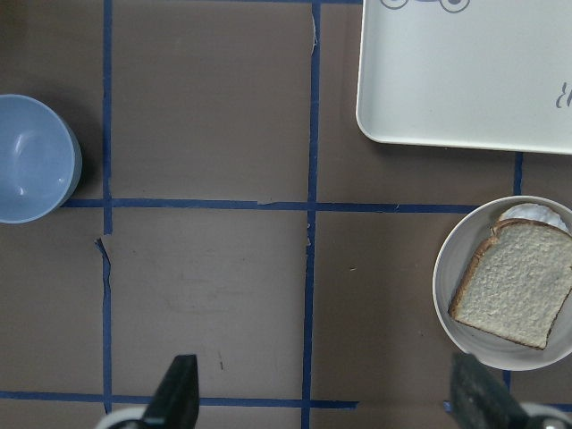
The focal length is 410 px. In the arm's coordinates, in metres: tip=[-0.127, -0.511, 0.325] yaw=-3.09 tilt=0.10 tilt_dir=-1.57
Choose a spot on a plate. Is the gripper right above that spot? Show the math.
Plate: pixel (499, 353)
Going straight down, the gripper lands at: (300, 261)
Gap right in the picture ≈ 0.230 m
Gap up in the picture ≈ -0.112 m
Picture right, in the arm's axes = (cos(yaw), sin(yaw)) = (cos(-3.09), sin(-3.09)) = (-0.999, -0.052)
Picture up, in the arm's axes = (-sin(yaw), cos(yaw)) = (0.052, -0.999)
Move = gap right × picture right + gap up × picture up = 0.230 × (-0.999, -0.052) + (-0.112) × (0.052, -0.999) = (-0.236, 0.100) m
Goal = tip + move = (-0.127, -0.511) + (-0.236, 0.100) = (-0.363, -0.411) m
Distance to move = √((-0.236)² + 0.100²) = 0.256 m
Lined up (within 0.02 m)? 0.256 ≥ 0.02, so no
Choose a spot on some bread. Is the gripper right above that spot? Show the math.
Bread: pixel (515, 286)
Going straight down, the gripper lands at: (300, 261)
Gap right in the picture ≈ 0.235 m
Gap up in the picture ≈ -0.028 m
Picture right, in the arm's axes = (cos(yaw), sin(yaw)) = (cos(-3.09), sin(-3.09)) = (-0.999, -0.052)
Picture up, in the arm's axes = (-sin(yaw), cos(yaw)) = (0.052, -0.999)
Move = gap right × picture right + gap up × picture up = 0.235 × (-0.999, -0.052) + (-0.028) × (0.052, -0.999) = (-0.236, 0.016) m
Goal = tip + move = (-0.127, -0.511) + (-0.236, 0.016) = (-0.363, -0.495) m
Distance to move = √((-0.236)² + 0.016²) = 0.237 m
Lined up (within 0.02 m)? 0.237 ≥ 0.02, so no
